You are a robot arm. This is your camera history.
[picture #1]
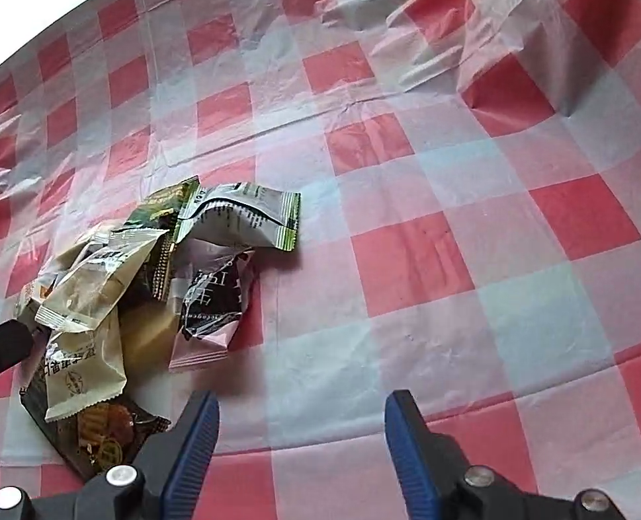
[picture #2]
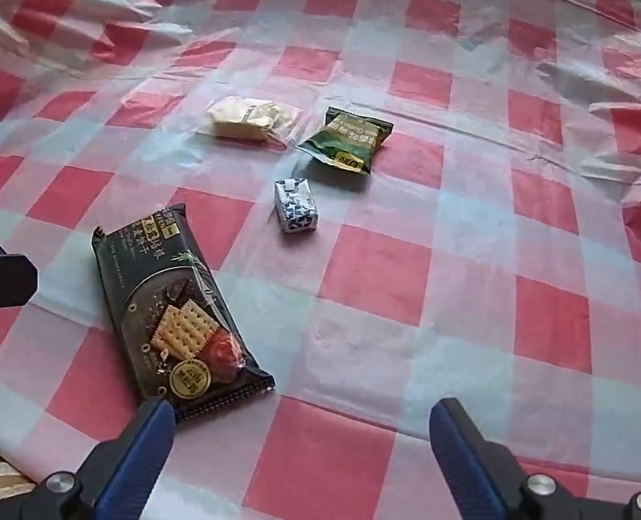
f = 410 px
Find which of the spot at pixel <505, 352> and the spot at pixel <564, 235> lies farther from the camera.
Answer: spot at pixel <564, 235>
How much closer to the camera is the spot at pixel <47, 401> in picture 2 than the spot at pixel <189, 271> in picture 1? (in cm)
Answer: 6.6
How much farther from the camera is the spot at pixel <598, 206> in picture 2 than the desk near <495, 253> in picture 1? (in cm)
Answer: 7.6
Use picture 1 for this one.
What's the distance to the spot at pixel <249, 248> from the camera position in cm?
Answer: 23.4
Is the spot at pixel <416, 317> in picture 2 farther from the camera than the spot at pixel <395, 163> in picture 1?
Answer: No.
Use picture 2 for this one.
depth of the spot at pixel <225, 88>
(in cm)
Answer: 33.8
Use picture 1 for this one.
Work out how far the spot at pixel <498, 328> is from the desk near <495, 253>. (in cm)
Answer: 4.4
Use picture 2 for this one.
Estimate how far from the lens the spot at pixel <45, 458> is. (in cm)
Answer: 14.8
